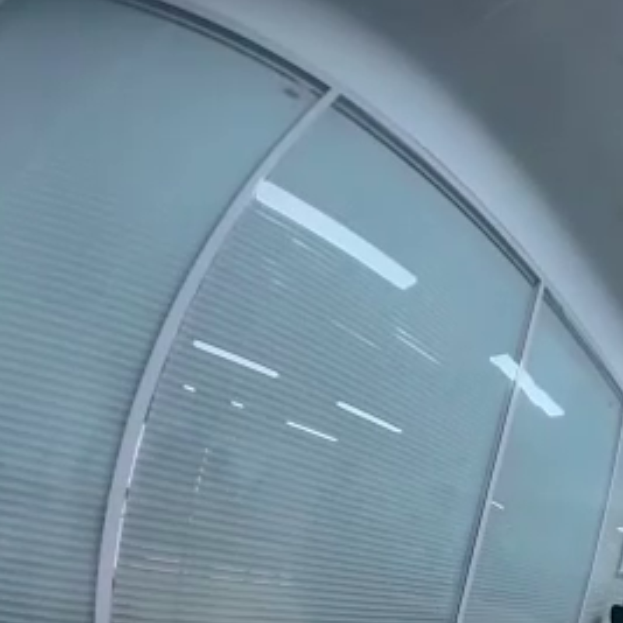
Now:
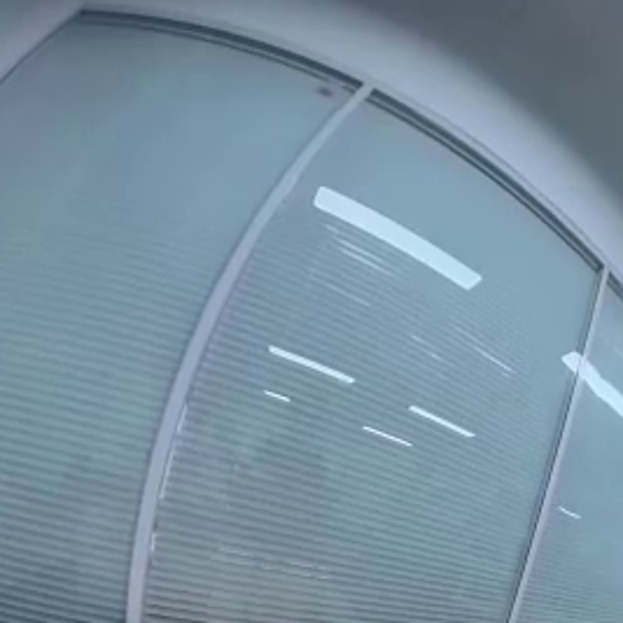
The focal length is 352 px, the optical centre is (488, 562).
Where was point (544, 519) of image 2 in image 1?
[486, 518]
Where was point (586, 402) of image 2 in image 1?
[522, 407]
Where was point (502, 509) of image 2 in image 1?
[447, 510]
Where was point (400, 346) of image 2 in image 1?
[354, 356]
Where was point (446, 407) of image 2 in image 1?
[397, 415]
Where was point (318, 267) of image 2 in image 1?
[278, 274]
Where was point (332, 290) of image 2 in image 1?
[291, 299]
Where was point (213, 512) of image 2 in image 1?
[175, 523]
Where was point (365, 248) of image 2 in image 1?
[323, 257]
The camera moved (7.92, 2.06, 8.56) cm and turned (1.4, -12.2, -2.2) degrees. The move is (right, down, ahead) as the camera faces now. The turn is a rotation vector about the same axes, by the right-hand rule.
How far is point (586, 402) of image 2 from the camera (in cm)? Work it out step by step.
Same point in image 1: (522, 407)
Lens distortion: too large to triangulate
Depth: about 128.4 cm
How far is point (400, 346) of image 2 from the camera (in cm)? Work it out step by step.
Same point in image 1: (354, 356)
Lens distortion: too large to triangulate
Depth: about 84.3 cm
